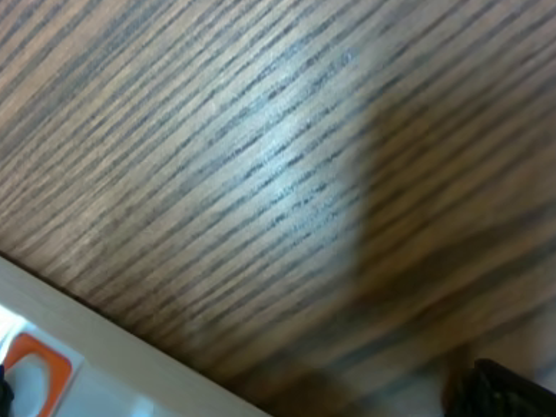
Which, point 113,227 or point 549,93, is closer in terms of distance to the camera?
point 549,93

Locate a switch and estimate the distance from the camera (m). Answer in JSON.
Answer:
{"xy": [33, 376], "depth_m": 0.098}

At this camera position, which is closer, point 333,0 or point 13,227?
point 333,0

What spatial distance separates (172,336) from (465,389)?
0.068 metres

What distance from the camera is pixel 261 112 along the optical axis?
105mm

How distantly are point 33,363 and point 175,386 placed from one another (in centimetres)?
3.2

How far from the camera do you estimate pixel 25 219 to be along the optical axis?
12.0 centimetres

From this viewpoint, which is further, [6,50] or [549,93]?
[6,50]

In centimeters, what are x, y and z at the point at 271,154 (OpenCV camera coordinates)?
(-0.2, -1.2, 10.6)

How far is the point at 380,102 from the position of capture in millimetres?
100

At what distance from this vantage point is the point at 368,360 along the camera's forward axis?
10.7 cm

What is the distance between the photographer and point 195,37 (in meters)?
0.106

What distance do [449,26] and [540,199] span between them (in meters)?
0.039

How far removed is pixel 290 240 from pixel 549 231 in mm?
53

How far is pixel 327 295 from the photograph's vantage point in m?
0.107

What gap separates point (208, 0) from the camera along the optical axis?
0.342 feet

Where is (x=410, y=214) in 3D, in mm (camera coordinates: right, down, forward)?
(28, 1, 102)

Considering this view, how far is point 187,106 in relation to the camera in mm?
108
